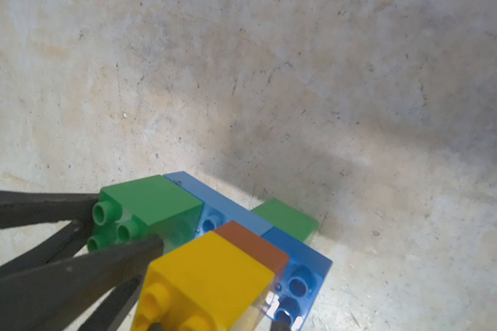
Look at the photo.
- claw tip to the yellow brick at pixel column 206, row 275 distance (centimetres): 1.8
